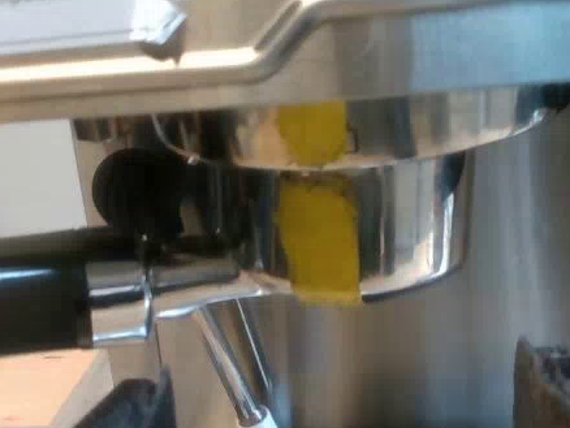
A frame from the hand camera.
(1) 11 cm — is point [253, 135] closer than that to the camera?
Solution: no
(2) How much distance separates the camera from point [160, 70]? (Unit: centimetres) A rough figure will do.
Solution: Roughly 13 cm from the viewpoint.
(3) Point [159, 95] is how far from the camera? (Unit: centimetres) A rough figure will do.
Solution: 13 cm from the camera.
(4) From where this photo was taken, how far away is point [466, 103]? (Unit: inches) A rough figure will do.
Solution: Estimated at 6 in.
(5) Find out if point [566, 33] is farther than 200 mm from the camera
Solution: no
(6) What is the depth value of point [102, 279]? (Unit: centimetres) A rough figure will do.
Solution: 19 cm or so.
